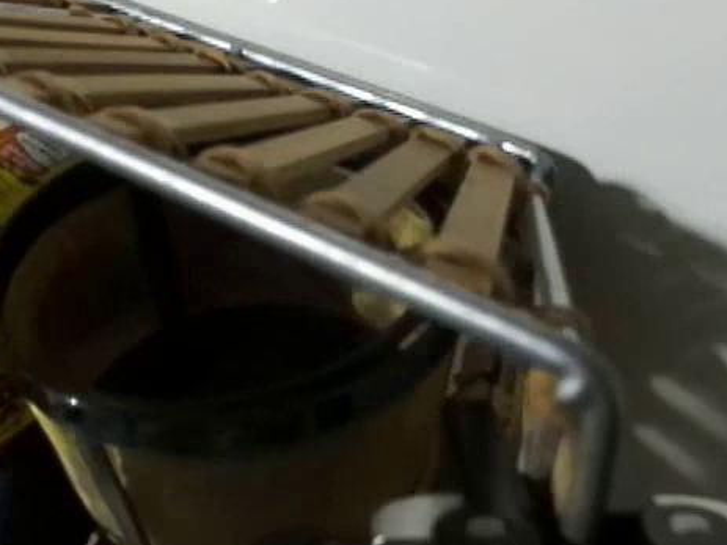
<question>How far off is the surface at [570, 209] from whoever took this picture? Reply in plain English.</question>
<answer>Relative to the camera, the surface at [570, 209] sits at a depth of 23.6 centimeters.</answer>
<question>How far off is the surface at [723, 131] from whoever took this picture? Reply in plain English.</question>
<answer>Relative to the camera, the surface at [723, 131] sits at a depth of 21.0 centimeters.</answer>
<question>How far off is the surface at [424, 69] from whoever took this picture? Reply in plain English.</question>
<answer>Relative to the camera, the surface at [424, 69] sits at a depth of 24.2 centimeters.</answer>
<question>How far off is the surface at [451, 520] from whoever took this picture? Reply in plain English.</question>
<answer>Relative to the camera, the surface at [451, 520] sits at a depth of 12.9 centimeters.</answer>
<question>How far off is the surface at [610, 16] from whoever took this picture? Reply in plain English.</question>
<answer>Relative to the camera, the surface at [610, 16] sits at a depth of 21.3 centimeters.</answer>
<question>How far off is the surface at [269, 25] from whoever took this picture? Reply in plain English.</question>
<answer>Relative to the camera, the surface at [269, 25] sits at a depth of 26.1 centimeters.</answer>
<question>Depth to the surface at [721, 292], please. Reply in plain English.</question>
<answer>From where the picture was taken, the surface at [721, 292] is about 22.5 centimeters away.</answer>
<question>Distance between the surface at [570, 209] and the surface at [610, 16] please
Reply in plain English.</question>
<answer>The distance from the surface at [570, 209] to the surface at [610, 16] is 4.1 centimeters.</answer>
